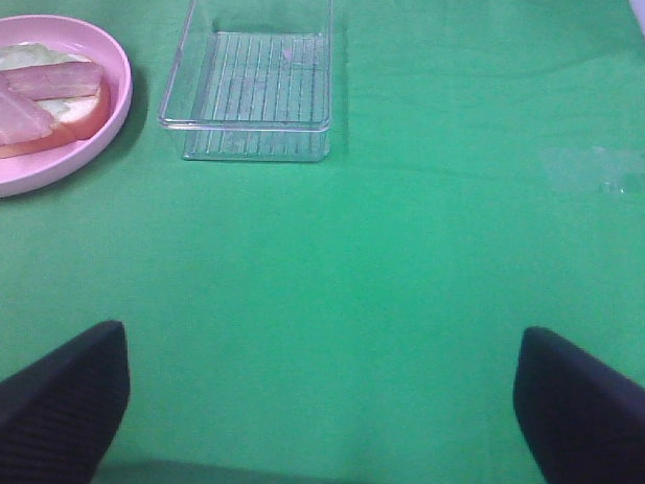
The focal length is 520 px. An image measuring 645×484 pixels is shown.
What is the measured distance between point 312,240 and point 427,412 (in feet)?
0.465

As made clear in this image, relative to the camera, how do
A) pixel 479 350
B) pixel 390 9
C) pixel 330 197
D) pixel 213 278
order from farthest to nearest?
pixel 390 9 > pixel 330 197 > pixel 213 278 > pixel 479 350

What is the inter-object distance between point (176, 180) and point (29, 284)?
12.6cm

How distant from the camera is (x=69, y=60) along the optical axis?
45.8cm

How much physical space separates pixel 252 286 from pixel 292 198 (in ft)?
0.269

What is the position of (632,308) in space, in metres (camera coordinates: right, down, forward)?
(0.209, 0.045, 0.356)

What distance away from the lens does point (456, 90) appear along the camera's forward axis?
477 millimetres

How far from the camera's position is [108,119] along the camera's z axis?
44.5 cm

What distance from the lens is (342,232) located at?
389mm

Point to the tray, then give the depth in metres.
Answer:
(254, 98), 0.469 metres

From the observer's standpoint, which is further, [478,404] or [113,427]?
[478,404]

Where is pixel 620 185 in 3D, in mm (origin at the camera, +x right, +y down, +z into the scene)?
(236, -45, 415)

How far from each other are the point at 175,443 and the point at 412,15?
18.09 inches

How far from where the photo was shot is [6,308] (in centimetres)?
35.4

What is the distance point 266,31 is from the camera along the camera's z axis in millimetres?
524

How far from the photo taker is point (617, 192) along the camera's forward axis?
0.411m

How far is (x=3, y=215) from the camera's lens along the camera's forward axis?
1.297 ft
